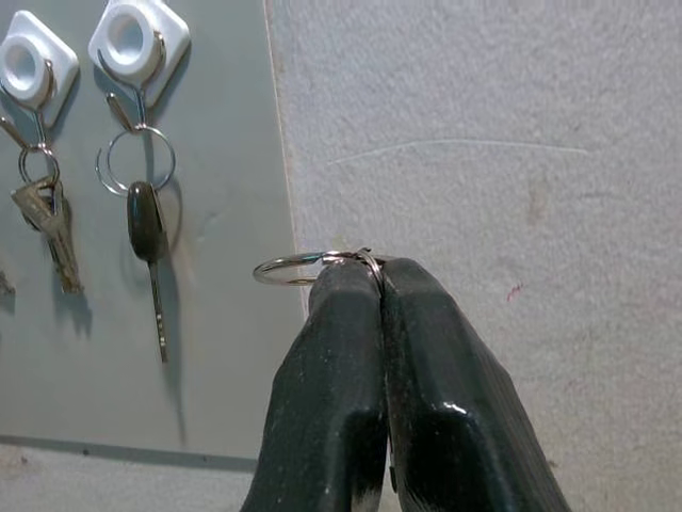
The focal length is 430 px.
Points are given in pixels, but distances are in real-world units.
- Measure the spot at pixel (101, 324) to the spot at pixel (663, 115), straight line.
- 26.3 centimetres
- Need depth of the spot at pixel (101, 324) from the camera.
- 22.8 centimetres
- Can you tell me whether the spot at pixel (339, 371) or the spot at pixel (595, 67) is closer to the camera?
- the spot at pixel (339, 371)
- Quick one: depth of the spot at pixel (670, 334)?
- 15.2 centimetres
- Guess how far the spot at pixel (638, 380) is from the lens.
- 15.8 centimetres
